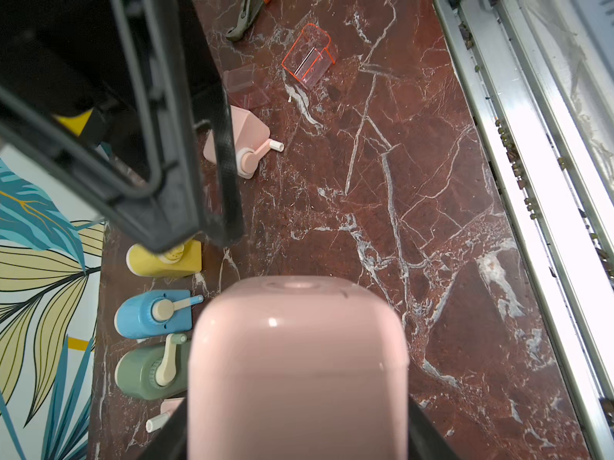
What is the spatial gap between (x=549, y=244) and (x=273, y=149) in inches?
12.40

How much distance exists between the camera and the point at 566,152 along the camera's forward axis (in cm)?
22.7

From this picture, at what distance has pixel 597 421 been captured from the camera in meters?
0.20

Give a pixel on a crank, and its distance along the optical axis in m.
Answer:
(243, 147), 0.348 m

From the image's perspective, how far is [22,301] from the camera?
1.498 feet

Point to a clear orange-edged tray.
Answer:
(309, 56)

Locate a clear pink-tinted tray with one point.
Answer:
[246,85]

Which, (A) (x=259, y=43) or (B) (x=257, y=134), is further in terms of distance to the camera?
(A) (x=259, y=43)

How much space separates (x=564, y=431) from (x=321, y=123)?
0.36 meters

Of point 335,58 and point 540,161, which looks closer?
point 540,161

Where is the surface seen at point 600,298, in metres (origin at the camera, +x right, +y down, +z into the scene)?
(0.220, 0.048, 0.204)

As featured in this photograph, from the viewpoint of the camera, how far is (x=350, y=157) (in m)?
0.32

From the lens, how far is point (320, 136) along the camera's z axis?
0.34 m

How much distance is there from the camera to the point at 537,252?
22.6 cm

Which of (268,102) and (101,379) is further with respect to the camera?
(101,379)

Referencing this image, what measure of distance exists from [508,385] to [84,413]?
0.71 meters

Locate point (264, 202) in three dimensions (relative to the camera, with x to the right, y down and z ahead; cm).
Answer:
(-6.2, -3.7, 36.8)

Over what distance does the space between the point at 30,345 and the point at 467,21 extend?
0.81m

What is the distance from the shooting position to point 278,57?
0.40m

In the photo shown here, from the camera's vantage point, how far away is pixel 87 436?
49.2 cm
